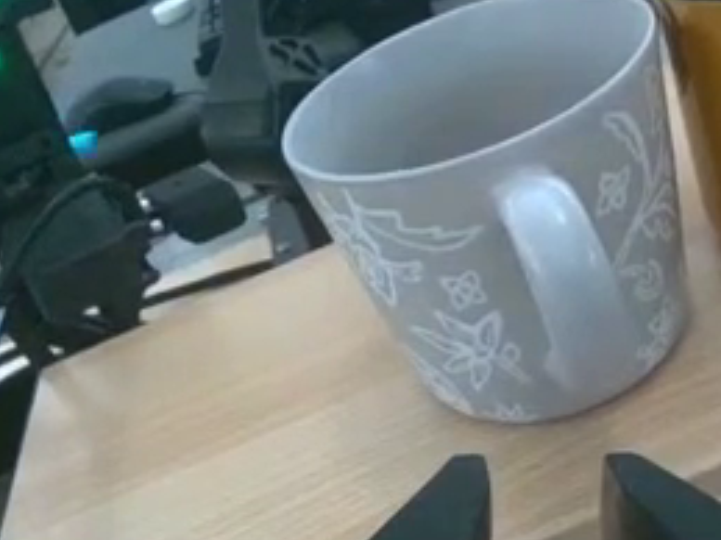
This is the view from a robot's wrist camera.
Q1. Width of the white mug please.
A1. 84 millimetres

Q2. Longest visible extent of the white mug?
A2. 124 millimetres

